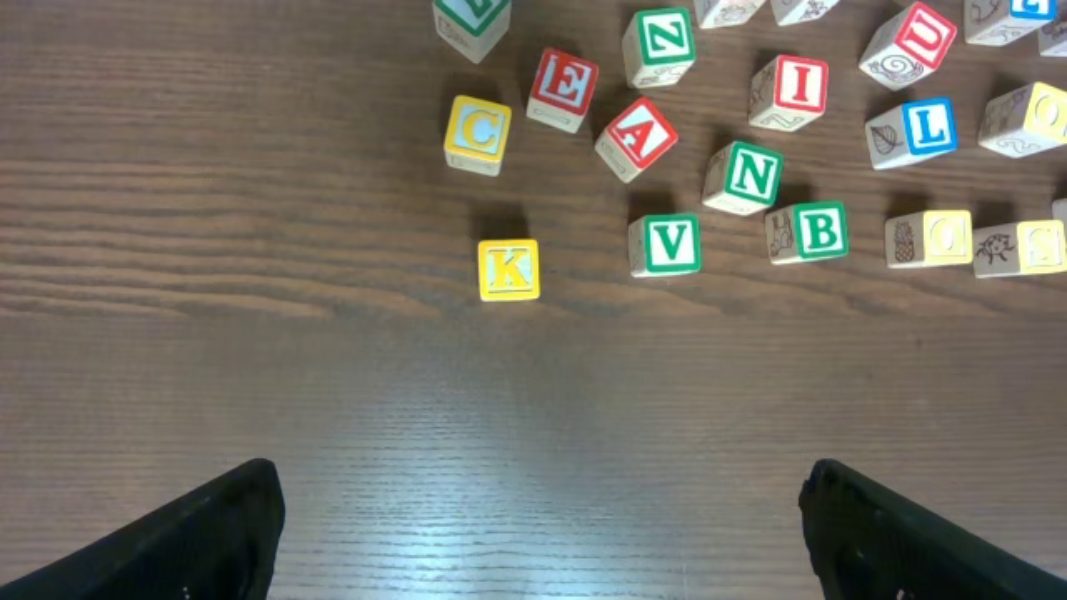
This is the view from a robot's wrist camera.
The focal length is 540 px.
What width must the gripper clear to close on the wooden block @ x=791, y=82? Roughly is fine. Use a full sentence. From the image, the width of the wooden block @ x=791, y=82 is estimated at 41 millimetres.
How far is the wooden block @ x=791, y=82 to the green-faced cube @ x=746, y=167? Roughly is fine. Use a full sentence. The distance from the wooden block @ x=791, y=82 to the green-faced cube @ x=746, y=167 is 55 millimetres.
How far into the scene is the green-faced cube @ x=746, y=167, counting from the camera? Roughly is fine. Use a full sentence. Seen from the camera, the green-faced cube @ x=746, y=167 lies at a depth of 289 millimetres.
